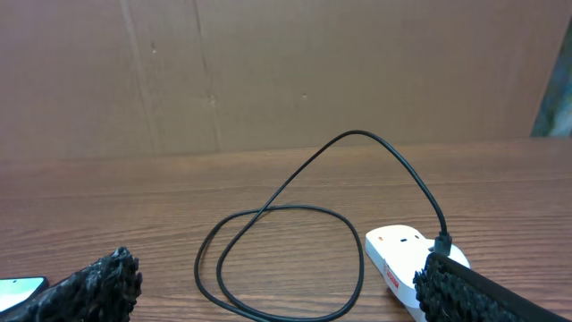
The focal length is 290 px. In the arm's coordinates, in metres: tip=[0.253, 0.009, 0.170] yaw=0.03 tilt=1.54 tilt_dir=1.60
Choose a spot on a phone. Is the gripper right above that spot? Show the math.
Phone: at (21, 289)
Where the gripper would land: below the picture
Error right in the picture ≈ -0.305 m
Error up in the picture ≈ 0.150 m
Picture right, in the arm's axes = (cos(yaw), sin(yaw)) = (cos(0.03), sin(0.03)) = (1.000, 0.030)
Picture up, in the arm's axes = (-sin(yaw), cos(yaw)) = (-0.030, 1.000)
Move = error right * picture right + error up * picture up = -0.305 * (1.000, 0.030) + 0.150 * (-0.030, 1.000) = (-0.309, 0.141) m
New position = tip + move = (0.253, 0.009) + (-0.309, 0.141) = (-0.056, 0.150) m
Distance to move = sqrt((-0.309)^2 + 0.141^2) = 0.340 m
Lined up (within 0.02 m)? 0.340 >= 0.02, so no
